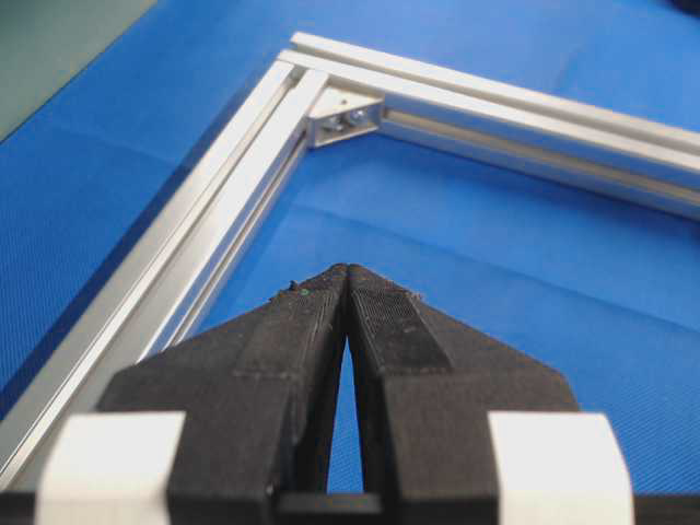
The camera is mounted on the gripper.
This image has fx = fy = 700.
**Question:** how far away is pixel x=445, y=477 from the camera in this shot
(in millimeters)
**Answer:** ~65 millimeters

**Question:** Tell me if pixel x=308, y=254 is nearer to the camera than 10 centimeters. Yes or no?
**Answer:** no

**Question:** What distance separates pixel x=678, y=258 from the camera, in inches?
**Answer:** ~12.6 inches

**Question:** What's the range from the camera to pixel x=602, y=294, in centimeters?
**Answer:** ~30.2 centimeters

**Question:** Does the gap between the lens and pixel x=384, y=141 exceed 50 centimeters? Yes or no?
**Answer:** no

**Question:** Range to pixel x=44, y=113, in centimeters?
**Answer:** ~36.0 centimeters

